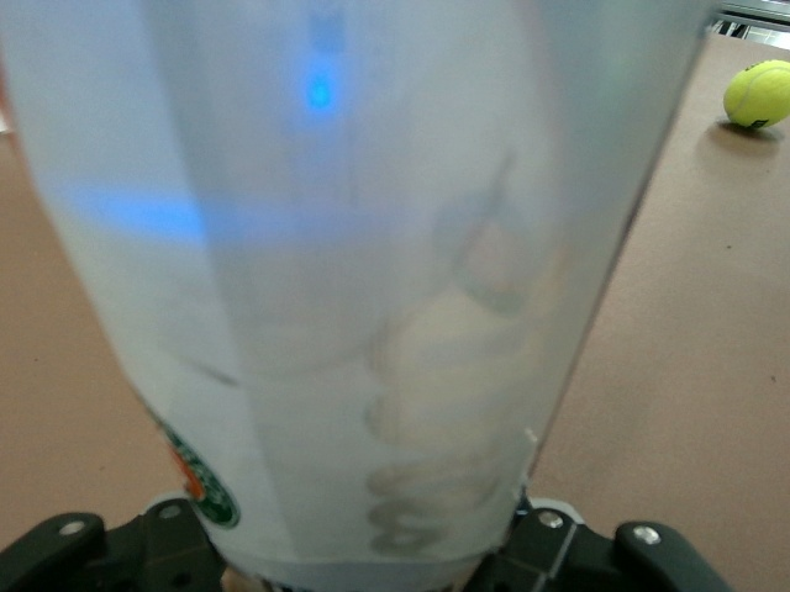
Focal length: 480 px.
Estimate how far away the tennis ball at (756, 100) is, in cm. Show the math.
True size ≈ 6.5 cm
Endpoints: (756, 64), (756, 128)
Apparent size = 128 - 64 = 64 px
Distance = focal length * true size / apparent size = 480 * 6.5 / 64 = 48.8 cm
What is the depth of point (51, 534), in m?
0.102
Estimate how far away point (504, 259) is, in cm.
6.8
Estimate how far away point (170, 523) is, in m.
0.110
